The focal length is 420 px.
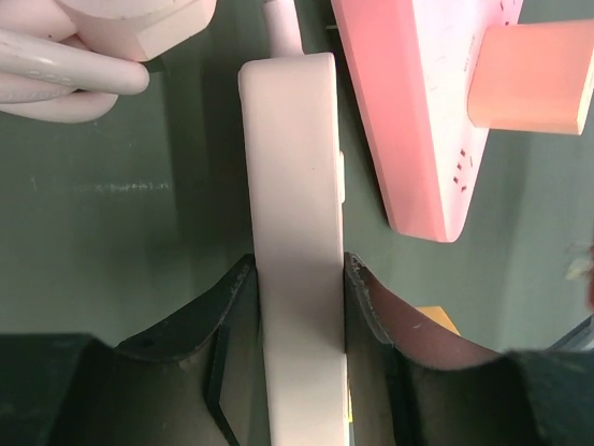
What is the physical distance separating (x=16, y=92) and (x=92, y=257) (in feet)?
0.180

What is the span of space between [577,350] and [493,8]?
0.189 m

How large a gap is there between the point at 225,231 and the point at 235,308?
0.194 feet

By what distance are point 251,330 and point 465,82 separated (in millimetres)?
131

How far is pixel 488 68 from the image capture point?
17.2cm

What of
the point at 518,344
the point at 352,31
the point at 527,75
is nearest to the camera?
the point at 518,344

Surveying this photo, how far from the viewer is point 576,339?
0.475 metres

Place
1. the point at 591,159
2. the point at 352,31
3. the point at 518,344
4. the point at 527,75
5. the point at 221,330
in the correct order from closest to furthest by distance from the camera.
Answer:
1. the point at 518,344
2. the point at 221,330
3. the point at 352,31
4. the point at 527,75
5. the point at 591,159

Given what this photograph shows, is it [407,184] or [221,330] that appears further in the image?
[407,184]

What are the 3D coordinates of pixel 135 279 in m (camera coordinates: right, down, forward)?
(-0.052, 0.018, 0.137)

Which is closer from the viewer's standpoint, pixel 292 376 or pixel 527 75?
pixel 292 376

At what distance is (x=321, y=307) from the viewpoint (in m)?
0.129

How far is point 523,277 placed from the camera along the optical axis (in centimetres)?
34.6

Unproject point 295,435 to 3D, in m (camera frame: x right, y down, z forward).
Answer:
(0.000, 0.071, 0.142)

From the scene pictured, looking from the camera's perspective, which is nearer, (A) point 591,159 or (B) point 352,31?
(B) point 352,31

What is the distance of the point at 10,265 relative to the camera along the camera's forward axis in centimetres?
11.3

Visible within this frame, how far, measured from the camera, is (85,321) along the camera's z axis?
0.422ft

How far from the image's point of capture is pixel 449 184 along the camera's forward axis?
0.600 ft

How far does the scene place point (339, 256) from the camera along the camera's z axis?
4.96 inches

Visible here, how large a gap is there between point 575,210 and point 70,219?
1.435 feet

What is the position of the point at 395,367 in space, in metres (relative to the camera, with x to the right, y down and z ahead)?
(0.014, 0.021, 0.061)

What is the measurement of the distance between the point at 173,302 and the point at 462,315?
213 mm

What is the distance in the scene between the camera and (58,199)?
11.8cm
